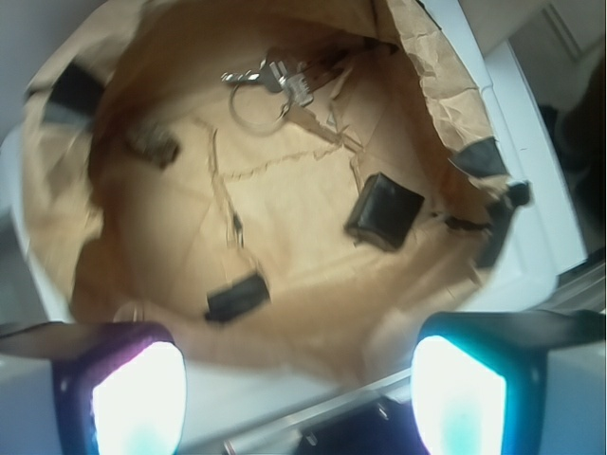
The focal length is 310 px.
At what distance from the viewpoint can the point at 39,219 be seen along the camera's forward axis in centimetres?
15.2

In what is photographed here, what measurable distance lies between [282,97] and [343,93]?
5.0cm

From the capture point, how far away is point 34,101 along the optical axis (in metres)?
0.154

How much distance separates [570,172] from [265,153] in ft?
0.907

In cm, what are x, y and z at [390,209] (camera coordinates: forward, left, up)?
(22.9, -7.5, 1.6)

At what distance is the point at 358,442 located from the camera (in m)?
0.227

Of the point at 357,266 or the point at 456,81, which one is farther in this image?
the point at 357,266

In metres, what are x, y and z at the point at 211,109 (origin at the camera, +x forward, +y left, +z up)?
(0.253, 0.063, 0.100)

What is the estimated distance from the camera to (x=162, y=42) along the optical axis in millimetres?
208

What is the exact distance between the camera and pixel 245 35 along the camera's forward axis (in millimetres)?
231

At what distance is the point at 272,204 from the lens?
0.255m

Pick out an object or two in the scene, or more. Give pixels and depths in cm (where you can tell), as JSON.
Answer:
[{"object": "ring", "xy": [233, 113]}, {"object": "crumpled brown paper basin", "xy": [285, 314], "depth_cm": 23.7}, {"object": "short black tape strip", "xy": [238, 296], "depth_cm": 25.0}]

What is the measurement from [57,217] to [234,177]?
0.131 meters

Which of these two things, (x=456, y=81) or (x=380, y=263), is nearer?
(x=456, y=81)

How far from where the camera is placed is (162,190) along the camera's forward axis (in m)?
0.252

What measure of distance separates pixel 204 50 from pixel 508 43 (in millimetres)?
265

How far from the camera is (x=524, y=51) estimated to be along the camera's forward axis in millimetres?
258
